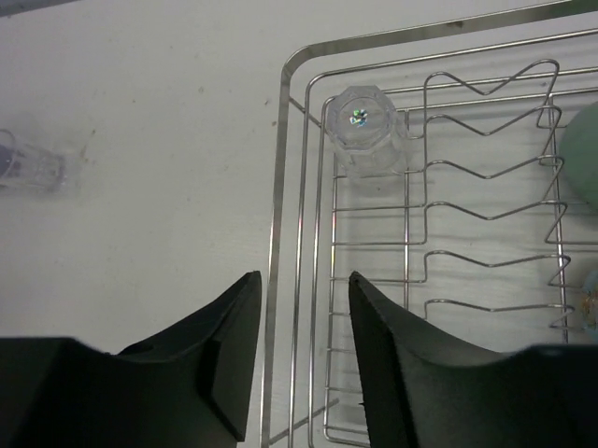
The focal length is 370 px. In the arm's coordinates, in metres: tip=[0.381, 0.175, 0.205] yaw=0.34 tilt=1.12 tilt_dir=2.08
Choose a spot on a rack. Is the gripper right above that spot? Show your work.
Rack: pixel (480, 233)
Going straight down, the gripper lands at: (378, 292)
Gap right in the picture ≈ 0.088 m
Gap up in the picture ≈ 0.046 m
Picture right, in the arm's axes = (cos(yaw), sin(yaw)) = (cos(0.34), sin(0.34)) = (0.943, 0.333)
Picture up, in the arm's axes = (-sin(yaw), cos(yaw)) = (-0.333, 0.943)
Move = gap right * picture right + gap up * picture up = 0.088 * (0.943, 0.333) + 0.046 * (-0.333, 0.943) = (0.068, 0.073) m
New position = tip + move = (0.381, 0.175) + (0.068, 0.073) = (0.449, 0.248) m
Length of the move = sqrt(0.068^2 + 0.073^2) = 0.100 m
Lined up (within 0.02 m)? 0.100 >= 0.02, so no
